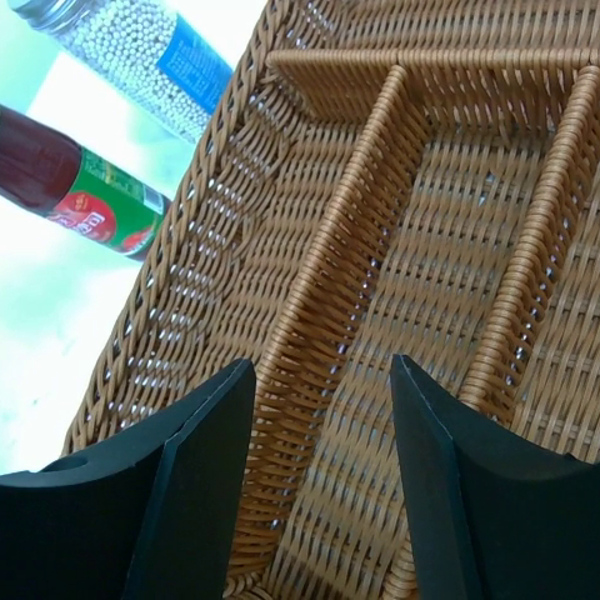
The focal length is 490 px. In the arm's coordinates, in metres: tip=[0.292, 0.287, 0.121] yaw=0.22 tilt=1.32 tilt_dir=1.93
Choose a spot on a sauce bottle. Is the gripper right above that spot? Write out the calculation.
Sauce bottle: at (26, 161)
Going straight down, the gripper lands at: (426, 416)
Error right in the picture: about -0.183 m
Error up in the picture: about 0.143 m
Picture right, in the arm's axes = (cos(yaw), sin(yaw)) = (cos(0.22), sin(0.22)) = (0.976, 0.218)
Picture up, in the arm's axes = (-sin(yaw), cos(yaw)) = (-0.218, 0.976)
Move = error right * picture right + error up * picture up = -0.183 * (0.976, 0.218) + 0.143 * (-0.218, 0.976) = (-0.210, 0.100) m
Goal = tip + move = (0.292, 0.287) + (-0.210, 0.100) = (0.082, 0.387) m
Length of the move = sqrt((-0.210)^2 + 0.100^2) = 0.233 m
Lined up (within 0.02 m)? 0.233 >= 0.02, so no
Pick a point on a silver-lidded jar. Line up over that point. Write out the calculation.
Silver-lidded jar: at (140, 44)
Going straight down, the gripper lands at: (426, 416)
Error right in the picture: about -0.105 m
Error up in the picture: about 0.191 m
Picture right, in the arm's axes = (cos(yaw), sin(yaw)) = (cos(0.22), sin(0.22)) = (0.976, 0.218)
Picture up, in the arm's axes = (-sin(yaw), cos(yaw)) = (-0.218, 0.976)
Move = error right * picture right + error up * picture up = -0.105 * (0.976, 0.218) + 0.191 * (-0.218, 0.976) = (-0.144, 0.164) m
Goal = tip + move = (0.292, 0.287) + (-0.144, 0.164) = (0.148, 0.451) m
Length of the move = sqrt((-0.144)^2 + 0.164^2) = 0.218 m
Lined up already (within 0.02 m)? 0.218 >= 0.02, so no
